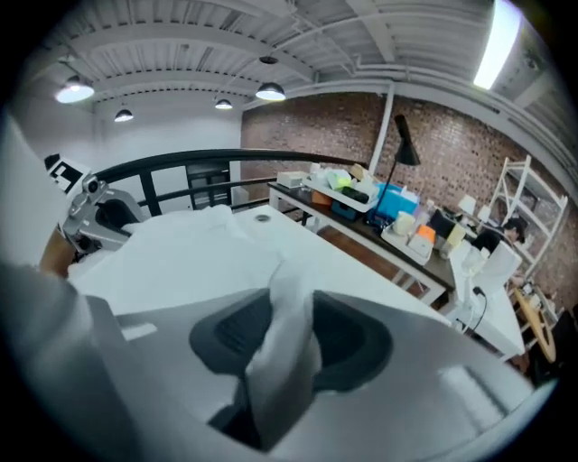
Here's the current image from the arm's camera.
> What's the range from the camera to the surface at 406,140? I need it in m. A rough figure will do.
0.4 metres
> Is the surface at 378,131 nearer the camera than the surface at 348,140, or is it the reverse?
the surface at 378,131
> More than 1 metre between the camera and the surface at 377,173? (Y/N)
Y
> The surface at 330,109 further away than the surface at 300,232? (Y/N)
Y
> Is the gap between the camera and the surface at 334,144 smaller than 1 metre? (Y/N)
N
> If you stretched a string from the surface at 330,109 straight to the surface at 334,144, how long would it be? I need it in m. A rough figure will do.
0.8 metres
